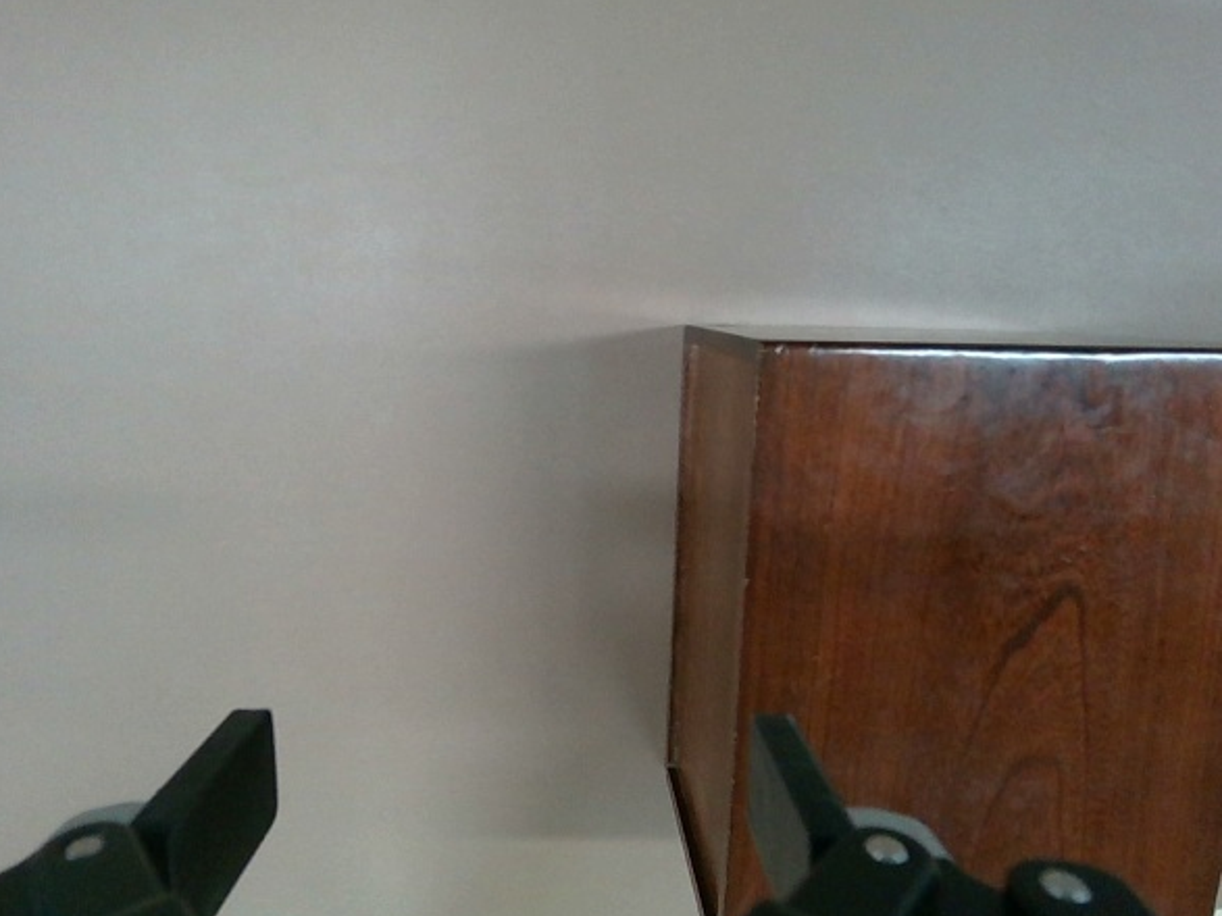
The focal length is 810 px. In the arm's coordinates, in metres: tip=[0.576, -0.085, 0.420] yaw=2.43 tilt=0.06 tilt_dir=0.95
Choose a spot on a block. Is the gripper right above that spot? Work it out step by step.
Block: pixel (952, 540)
Going straight down, the gripper lands at: (545, 448)
Gap right in the picture: about 0.196 m
Gap up in the picture: about -0.017 m
Picture right, in the arm's axes = (cos(yaw), sin(yaw)) = (cos(2.43), sin(2.43)) = (-0.757, 0.653)
Picture up, in the arm's axes = (-sin(yaw), cos(yaw)) = (-0.653, -0.757)
Move = gap right * picture right + gap up * picture up = 0.196 * (-0.757, 0.653) + (-0.017) * (-0.653, -0.757) = (-0.137, 0.141) m
Goal = tip + move = (0.576, -0.085) + (-0.137, 0.141) = (0.439, 0.056) m
Distance to move = sqrt((-0.137)^2 + 0.141^2) = 0.197 m
Lined up (within 0.02 m)? 0.197 >= 0.02, so no
